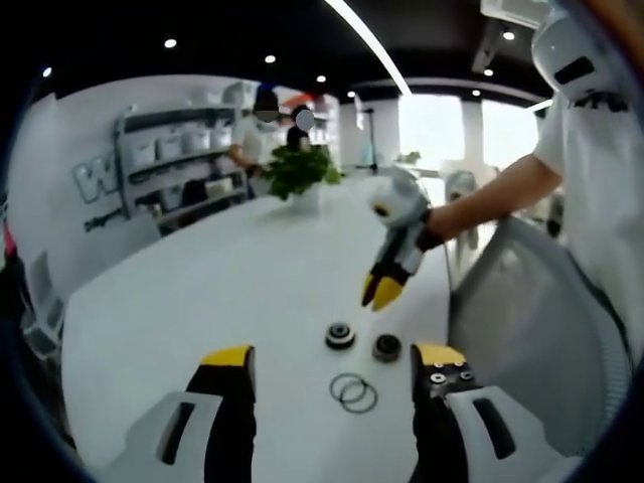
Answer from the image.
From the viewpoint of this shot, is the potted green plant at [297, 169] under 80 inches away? yep
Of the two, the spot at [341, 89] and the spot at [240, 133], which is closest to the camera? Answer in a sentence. Checking the spot at [341, 89] against the spot at [240, 133], the one with less depth is the spot at [240, 133].
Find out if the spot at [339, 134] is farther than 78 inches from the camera yep
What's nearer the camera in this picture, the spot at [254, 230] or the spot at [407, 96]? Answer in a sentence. Between the spot at [254, 230] and the spot at [407, 96], the one closer to the camera is the spot at [254, 230].
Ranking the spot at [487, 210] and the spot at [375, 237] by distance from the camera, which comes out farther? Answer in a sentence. In this photo, of the spot at [487, 210] and the spot at [375, 237], the more distant one is the spot at [375, 237].
